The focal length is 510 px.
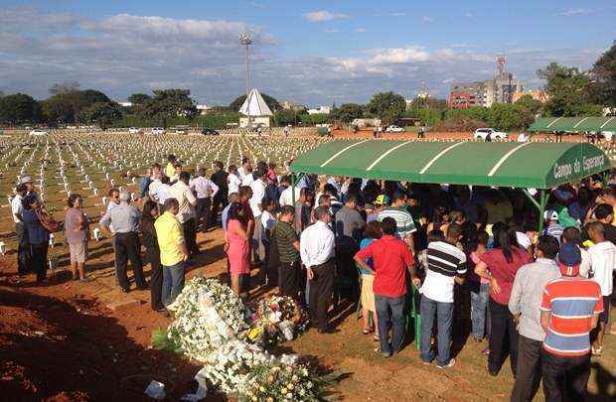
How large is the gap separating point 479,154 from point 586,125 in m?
17.5

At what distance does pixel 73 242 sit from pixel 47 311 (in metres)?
1.45

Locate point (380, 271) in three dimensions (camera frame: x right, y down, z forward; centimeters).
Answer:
(82, 80, 579)

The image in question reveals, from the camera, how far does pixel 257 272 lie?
960 cm

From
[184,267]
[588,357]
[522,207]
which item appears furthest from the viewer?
[522,207]

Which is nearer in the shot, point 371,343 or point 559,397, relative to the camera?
point 559,397

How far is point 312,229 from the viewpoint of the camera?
21.1 ft

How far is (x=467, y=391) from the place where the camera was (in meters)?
5.40

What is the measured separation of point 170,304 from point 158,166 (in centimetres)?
480

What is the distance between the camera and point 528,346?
454 cm

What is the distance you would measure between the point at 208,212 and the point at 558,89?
140 feet

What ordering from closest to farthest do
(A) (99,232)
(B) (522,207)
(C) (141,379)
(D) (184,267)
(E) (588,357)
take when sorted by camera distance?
(E) (588,357)
(C) (141,379)
(D) (184,267)
(B) (522,207)
(A) (99,232)

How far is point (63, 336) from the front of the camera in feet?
20.9

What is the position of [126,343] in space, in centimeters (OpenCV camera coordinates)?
(-243, 191, 680)

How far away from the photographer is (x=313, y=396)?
510 centimetres

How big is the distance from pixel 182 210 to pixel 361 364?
5.02 metres

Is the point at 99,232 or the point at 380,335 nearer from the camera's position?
the point at 380,335

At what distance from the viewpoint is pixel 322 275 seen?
6637 mm

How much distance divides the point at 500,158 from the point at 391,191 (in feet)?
7.82

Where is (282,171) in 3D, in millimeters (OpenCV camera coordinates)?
(-1311, -1543, 26297)

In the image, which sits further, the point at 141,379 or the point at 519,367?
the point at 141,379

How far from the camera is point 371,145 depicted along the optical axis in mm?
9531

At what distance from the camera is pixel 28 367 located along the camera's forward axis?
4641mm
